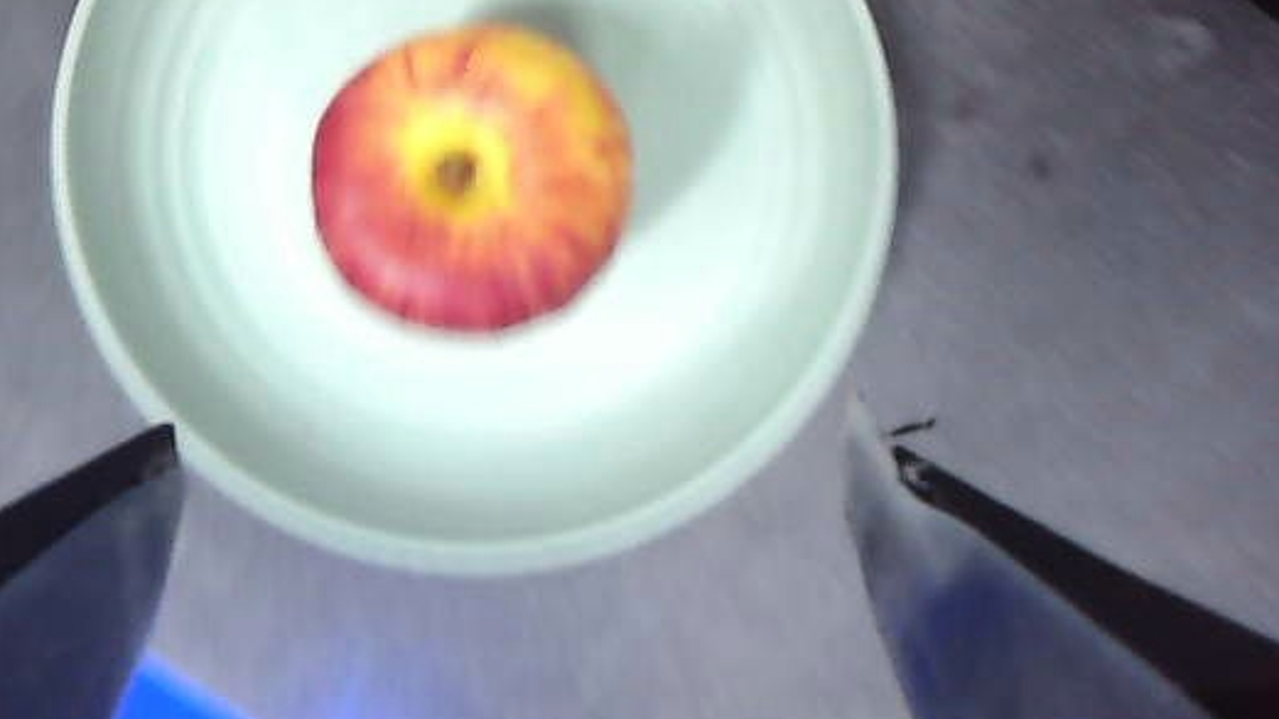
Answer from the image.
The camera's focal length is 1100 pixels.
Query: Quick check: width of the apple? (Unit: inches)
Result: About 2.6 in.
